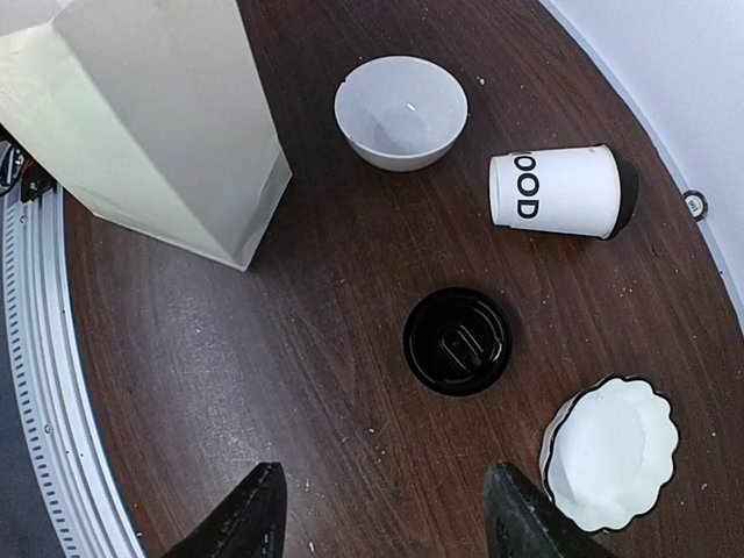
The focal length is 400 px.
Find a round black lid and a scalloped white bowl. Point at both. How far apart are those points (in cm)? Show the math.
Round black lid: pixel (456, 334), depth: about 32.7 cm
Scalloped white bowl: pixel (610, 441), depth: about 29.6 cm
Gap in the image plane: about 17.9 cm
Depth gap = 32.7 - 29.6 = 3.1 cm
Total distance = sqrt(gap in the image plane^2 + depth gap^2) = sqrt(17.9^2 + 3.1^2) = 18.2 cm
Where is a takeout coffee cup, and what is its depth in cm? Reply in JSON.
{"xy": [577, 191], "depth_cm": 28.9}
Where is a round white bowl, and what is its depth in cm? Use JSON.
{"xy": [401, 107], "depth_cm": 36.7}
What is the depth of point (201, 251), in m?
0.339
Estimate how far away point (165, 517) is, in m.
0.295
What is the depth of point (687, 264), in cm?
34.5
